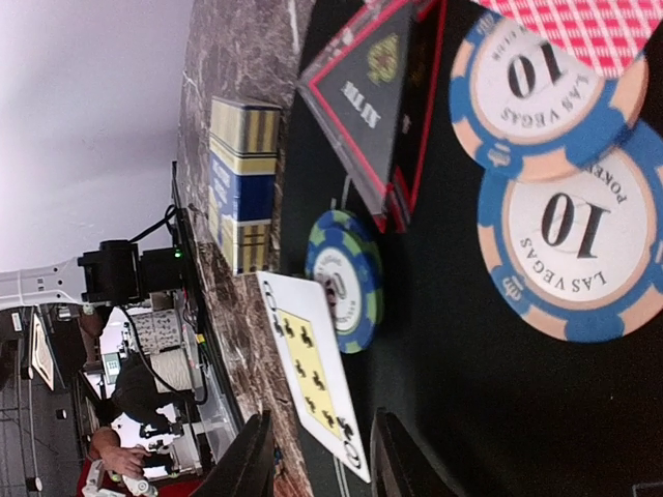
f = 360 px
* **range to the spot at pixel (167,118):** 52.6 cm.
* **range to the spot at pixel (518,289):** 5.7 cm.
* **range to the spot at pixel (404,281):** 9.5 cm.
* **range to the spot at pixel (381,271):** 9.6 cm.
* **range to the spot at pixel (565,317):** 4.9 cm.
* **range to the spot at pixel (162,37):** 42.6 cm.
